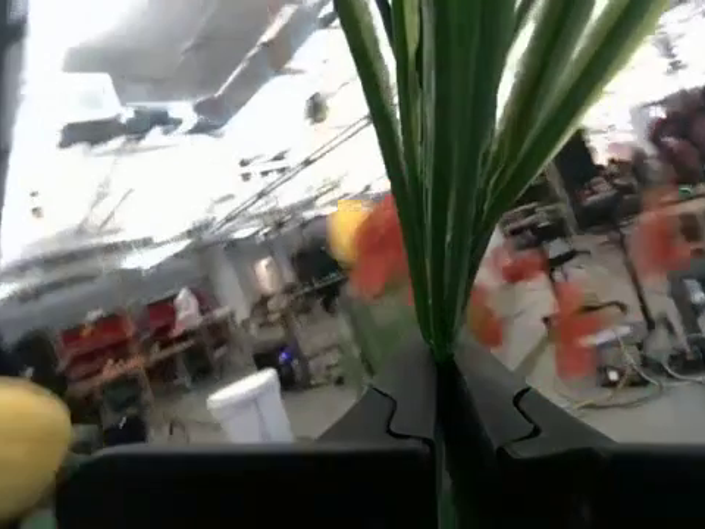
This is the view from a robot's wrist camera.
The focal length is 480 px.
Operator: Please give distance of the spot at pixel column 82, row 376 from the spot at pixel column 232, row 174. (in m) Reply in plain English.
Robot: Approximately 2.30m.
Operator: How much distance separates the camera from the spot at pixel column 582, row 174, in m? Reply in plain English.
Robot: Roughly 2.77m from the viewpoint.
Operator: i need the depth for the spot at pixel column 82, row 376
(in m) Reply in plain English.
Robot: Looks like 4.47m.
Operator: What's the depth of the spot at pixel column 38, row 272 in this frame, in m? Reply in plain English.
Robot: Somewhere near 4.28m.
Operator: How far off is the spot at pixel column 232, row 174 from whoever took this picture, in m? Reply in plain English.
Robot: Close to 4.60m.
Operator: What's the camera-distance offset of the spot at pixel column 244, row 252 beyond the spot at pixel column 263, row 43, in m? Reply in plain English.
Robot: 0.63m more distance.
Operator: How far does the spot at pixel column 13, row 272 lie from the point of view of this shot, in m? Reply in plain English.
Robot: About 4.22m from the camera.
